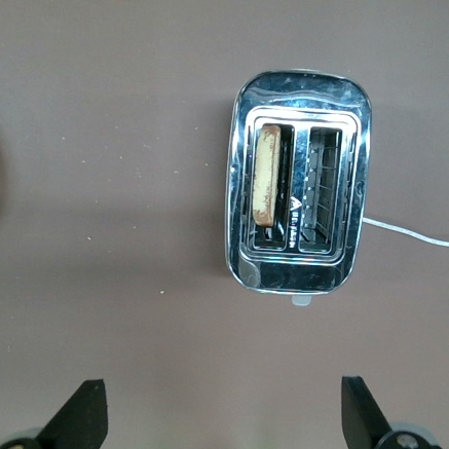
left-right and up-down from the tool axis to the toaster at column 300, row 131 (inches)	2.6 right, 5.7 up
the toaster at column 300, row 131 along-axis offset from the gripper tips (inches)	10.6
